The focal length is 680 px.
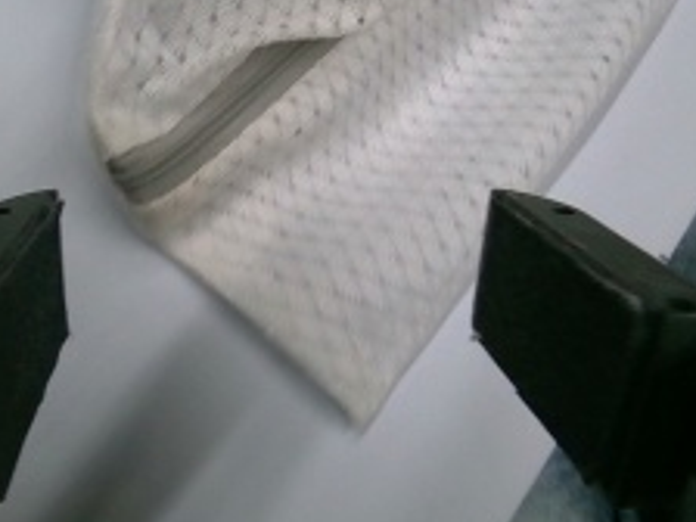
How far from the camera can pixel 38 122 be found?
0.501 ft

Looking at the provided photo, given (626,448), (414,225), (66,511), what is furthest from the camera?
(414,225)

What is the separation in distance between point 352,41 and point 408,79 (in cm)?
1.8

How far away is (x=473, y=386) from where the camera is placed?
17.4cm

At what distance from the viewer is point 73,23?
0.161m

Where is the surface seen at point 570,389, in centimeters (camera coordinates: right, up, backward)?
(2.7, -1.6, -9.1)

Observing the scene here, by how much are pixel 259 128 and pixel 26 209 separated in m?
0.084

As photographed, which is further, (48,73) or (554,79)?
(554,79)

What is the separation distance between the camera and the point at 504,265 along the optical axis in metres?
0.105

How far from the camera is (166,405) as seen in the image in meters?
0.148

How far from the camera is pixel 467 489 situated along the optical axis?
0.167 meters

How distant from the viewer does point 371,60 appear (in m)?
0.183

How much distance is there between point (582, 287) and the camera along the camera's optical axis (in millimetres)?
88

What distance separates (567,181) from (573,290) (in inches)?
4.53

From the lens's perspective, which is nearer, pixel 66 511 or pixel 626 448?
pixel 626 448

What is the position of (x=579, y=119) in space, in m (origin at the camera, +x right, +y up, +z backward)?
(0.064, 0.040, -0.203)

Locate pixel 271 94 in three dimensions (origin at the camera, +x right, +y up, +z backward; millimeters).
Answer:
(-20, 42, -170)

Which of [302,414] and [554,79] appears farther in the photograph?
[554,79]

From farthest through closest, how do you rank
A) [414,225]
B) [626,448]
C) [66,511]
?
[414,225]
[66,511]
[626,448]

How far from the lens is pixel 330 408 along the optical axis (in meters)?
0.160

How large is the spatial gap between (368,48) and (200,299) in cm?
8.2

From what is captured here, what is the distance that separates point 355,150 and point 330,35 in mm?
30

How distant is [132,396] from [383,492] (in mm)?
62
